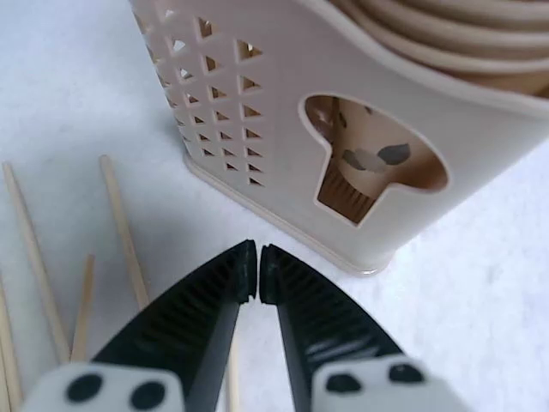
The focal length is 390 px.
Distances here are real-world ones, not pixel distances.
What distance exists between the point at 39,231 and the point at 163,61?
0.137 meters

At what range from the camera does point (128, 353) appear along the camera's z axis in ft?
0.269

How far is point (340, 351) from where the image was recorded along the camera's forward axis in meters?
0.084

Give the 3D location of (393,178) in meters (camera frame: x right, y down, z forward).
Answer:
(0.043, -0.008, 0.136)

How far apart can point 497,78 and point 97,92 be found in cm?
25.2

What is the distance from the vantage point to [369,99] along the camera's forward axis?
0.336 ft

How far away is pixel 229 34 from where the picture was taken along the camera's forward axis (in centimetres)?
11.7

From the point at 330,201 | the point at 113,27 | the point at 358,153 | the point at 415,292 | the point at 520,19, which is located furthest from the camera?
the point at 113,27

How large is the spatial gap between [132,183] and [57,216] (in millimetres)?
46

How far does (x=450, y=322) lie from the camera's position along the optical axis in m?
0.213

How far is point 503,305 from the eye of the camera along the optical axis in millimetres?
217

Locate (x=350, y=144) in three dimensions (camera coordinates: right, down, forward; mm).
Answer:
(29, -20, 138)

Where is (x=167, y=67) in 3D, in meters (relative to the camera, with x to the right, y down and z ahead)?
(-0.041, -0.054, 0.157)

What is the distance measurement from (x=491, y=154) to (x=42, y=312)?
0.221 metres

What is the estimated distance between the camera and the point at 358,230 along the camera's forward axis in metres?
0.174

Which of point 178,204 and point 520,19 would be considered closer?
point 520,19

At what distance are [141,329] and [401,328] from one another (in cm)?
16.2

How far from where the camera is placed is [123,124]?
25.7cm

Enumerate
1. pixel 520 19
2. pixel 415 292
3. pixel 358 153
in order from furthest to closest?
pixel 415 292 → pixel 358 153 → pixel 520 19

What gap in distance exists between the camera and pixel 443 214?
0.449ft

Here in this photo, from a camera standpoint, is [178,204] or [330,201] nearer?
[330,201]

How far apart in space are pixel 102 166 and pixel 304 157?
5.94 inches
